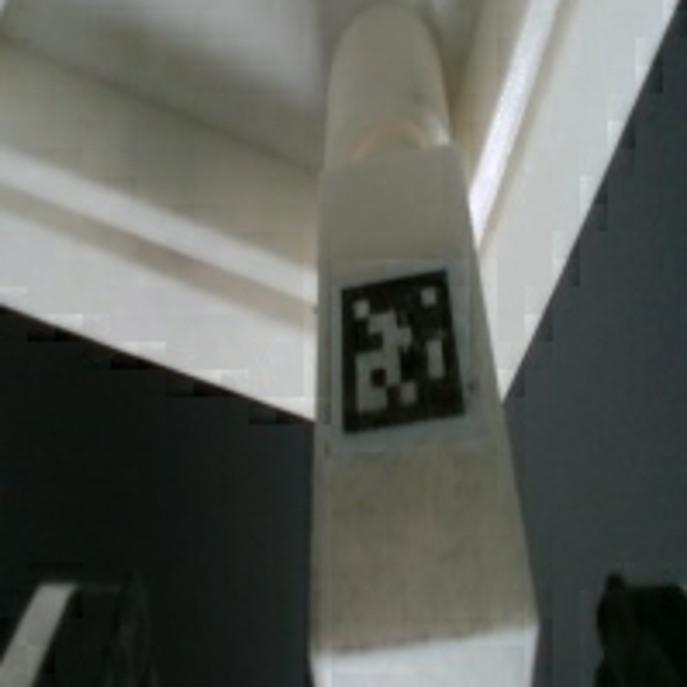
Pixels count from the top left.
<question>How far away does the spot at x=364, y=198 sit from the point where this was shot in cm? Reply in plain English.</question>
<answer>About 11.5 cm from the camera.</answer>
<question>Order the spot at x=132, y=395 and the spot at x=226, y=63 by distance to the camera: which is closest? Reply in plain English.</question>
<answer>The spot at x=226, y=63 is nearer.</answer>
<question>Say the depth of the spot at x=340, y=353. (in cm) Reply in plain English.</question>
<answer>Estimated at 9.9 cm.</answer>
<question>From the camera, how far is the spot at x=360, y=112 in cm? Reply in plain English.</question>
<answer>About 13.0 cm from the camera.</answer>
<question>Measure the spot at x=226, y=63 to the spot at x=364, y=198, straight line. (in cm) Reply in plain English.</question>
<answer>It comes to 5.9 cm.</answer>
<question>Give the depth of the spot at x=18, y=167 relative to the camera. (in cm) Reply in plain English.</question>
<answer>I'd say 13.6 cm.</answer>
